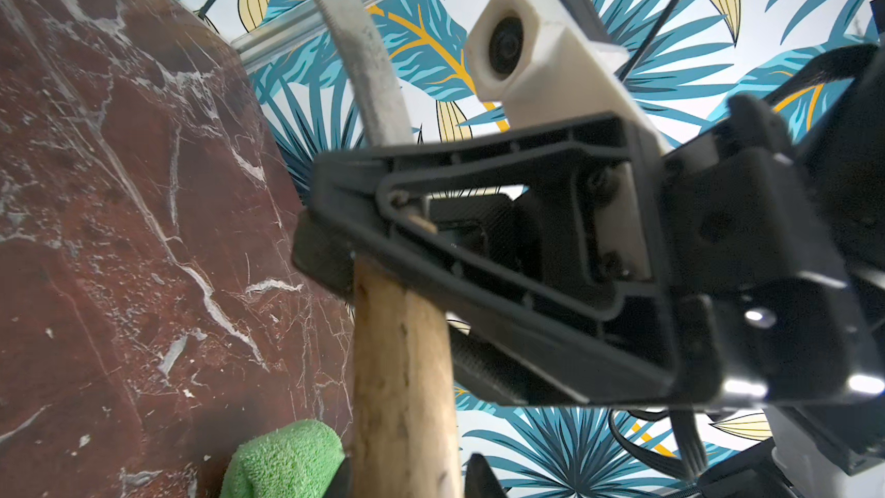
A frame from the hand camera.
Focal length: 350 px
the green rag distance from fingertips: 15.2 cm.
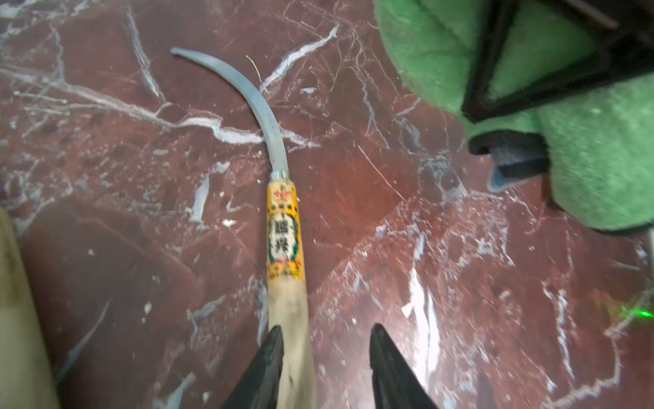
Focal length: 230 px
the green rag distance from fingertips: 13.3 cm.
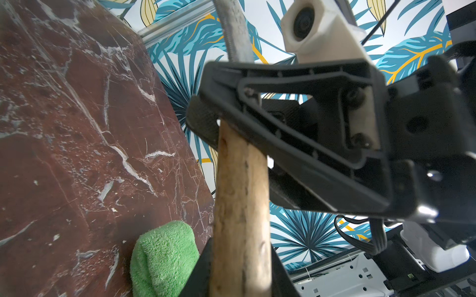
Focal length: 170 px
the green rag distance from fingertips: 15.5 cm.
